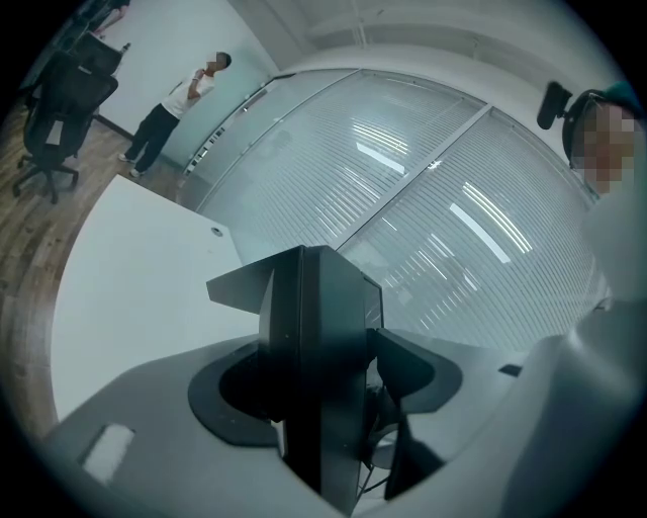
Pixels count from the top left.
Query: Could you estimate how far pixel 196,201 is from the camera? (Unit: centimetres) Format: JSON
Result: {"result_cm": 116.5}
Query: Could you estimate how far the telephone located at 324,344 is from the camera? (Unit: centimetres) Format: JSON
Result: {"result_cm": 8.2}
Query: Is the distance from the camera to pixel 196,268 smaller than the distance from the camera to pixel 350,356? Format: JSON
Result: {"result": false}
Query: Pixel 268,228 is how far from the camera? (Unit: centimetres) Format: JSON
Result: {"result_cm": 70.0}
